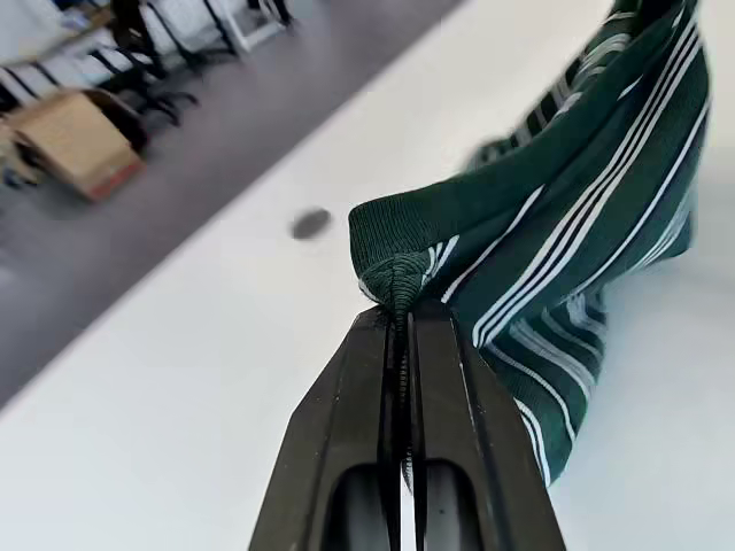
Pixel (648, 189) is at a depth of 12.9 cm.
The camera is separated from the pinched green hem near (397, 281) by 9.1 cm.
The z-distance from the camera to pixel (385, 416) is 6.1 cm.
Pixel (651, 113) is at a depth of 13.1 cm.
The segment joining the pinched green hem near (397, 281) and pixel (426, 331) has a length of 2.1 cm.
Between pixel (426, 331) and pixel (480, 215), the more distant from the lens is pixel (480, 215).
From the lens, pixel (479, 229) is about 10.3 cm away.
